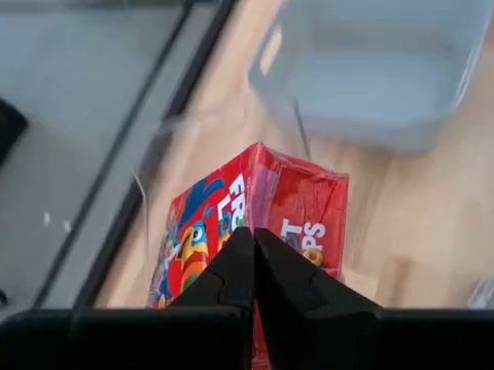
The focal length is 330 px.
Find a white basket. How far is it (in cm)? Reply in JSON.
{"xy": [375, 62], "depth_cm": 38.4}
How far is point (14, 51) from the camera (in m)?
2.59
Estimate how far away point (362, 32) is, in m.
0.38
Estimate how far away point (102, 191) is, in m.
1.67
